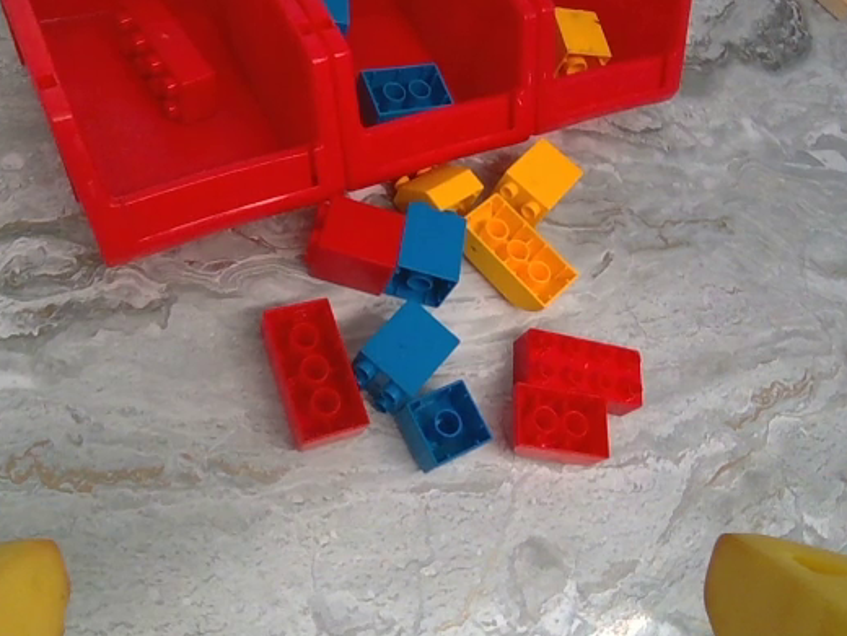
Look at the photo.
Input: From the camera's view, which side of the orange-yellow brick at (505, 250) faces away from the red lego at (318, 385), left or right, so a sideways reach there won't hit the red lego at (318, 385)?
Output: Right
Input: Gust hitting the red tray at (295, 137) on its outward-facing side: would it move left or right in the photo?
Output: Right
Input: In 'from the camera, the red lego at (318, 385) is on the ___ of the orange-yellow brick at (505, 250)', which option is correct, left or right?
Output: Left
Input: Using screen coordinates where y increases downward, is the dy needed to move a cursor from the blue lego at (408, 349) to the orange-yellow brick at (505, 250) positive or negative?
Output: Negative
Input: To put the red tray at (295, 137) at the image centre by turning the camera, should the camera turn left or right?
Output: Left
